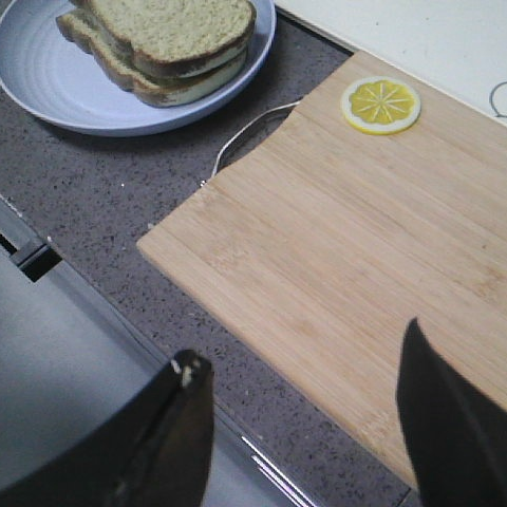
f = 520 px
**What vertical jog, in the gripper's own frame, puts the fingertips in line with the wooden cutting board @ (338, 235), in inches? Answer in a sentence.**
The TCP, moving up or down in the gripper's own frame to center on the wooden cutting board @ (338, 235), needs to go 1.7 inches down.

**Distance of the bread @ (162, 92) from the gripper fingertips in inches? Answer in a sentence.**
The bread @ (162, 92) is 12.9 inches away.

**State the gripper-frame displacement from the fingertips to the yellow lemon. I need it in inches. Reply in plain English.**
2.4 inches right, 1.2 inches up and 11.7 inches forward from the fingertips.

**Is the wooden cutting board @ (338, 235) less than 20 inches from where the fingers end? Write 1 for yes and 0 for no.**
1

